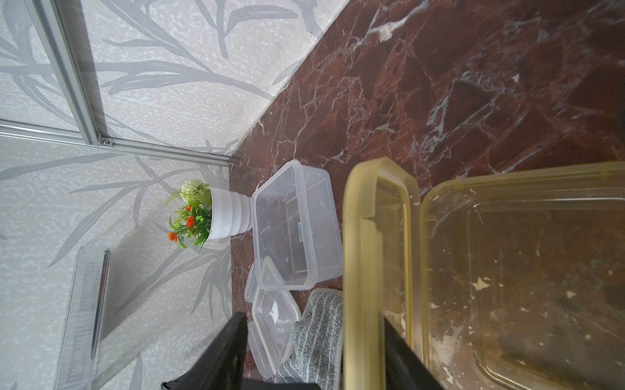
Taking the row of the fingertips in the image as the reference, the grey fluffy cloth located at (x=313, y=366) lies below it.
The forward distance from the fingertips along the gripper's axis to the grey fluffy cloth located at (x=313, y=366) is 87 millimetres.
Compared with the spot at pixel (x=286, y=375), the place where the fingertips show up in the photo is higher.
